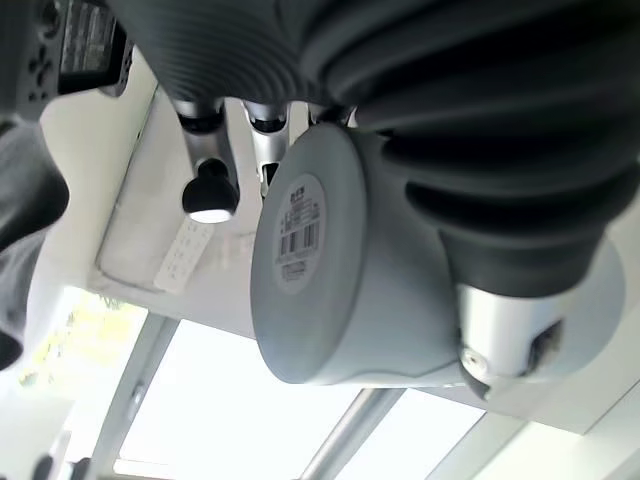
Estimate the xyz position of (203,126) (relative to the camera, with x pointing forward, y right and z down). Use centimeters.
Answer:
(11.4, -4.4, -4.8)

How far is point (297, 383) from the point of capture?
8.7 centimetres

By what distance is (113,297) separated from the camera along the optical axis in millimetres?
742

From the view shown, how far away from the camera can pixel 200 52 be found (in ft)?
0.24

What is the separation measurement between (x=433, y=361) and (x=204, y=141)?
0.11m

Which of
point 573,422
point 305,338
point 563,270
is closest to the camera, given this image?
point 563,270

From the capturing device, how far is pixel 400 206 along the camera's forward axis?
0.07m

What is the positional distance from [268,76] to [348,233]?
0.04m

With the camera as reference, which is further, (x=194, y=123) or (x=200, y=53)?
(x=194, y=123)

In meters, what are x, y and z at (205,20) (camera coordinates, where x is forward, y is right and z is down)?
(0.065, -0.025, -0.049)

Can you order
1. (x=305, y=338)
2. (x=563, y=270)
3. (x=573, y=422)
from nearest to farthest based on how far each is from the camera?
(x=563, y=270) → (x=305, y=338) → (x=573, y=422)

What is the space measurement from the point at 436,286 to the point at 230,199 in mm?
87

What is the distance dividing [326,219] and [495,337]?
50mm

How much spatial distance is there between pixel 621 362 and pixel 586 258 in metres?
1.32

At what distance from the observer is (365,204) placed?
0.07 metres

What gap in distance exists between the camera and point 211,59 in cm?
7.6

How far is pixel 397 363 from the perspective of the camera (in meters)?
0.08

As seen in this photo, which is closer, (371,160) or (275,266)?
(371,160)

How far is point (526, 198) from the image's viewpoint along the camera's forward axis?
0.05 m

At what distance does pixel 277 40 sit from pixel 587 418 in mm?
1516

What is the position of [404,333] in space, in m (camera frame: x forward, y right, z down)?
(0.077, 0.019, 0.019)

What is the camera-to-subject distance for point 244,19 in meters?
0.06

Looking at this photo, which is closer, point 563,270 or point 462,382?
point 563,270
